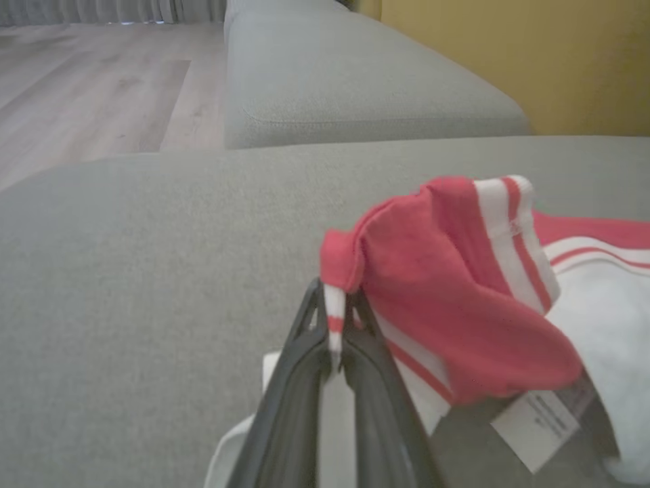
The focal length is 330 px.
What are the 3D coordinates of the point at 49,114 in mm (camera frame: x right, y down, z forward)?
(-1124, -531, 1354)

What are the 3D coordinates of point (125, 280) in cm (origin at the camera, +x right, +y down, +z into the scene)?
(-12.6, 2.3, 20.9)

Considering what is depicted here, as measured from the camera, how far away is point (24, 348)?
174mm

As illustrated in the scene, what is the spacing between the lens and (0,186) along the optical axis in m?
0.954

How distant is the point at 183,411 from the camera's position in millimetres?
150

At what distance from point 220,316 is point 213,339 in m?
0.015

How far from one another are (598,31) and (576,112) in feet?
0.418

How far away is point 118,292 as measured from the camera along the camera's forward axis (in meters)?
0.201

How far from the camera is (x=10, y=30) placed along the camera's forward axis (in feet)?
8.638

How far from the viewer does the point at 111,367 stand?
0.165 metres

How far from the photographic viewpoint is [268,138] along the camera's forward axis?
0.530 meters

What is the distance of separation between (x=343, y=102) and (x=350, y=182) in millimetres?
311

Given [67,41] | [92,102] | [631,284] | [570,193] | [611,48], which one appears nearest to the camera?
[631,284]

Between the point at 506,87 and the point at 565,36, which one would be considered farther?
the point at 506,87

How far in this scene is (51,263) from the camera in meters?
0.223

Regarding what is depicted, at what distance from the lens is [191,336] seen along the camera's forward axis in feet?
0.586

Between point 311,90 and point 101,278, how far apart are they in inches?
18.55

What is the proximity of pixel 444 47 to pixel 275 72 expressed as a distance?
1.880 ft

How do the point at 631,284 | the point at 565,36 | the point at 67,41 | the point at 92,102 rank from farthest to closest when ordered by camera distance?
the point at 67,41
the point at 92,102
the point at 565,36
the point at 631,284

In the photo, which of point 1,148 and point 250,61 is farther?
point 1,148

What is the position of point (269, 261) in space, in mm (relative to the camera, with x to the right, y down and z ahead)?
(-36, 12, 221)

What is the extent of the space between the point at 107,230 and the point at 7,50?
2980 mm
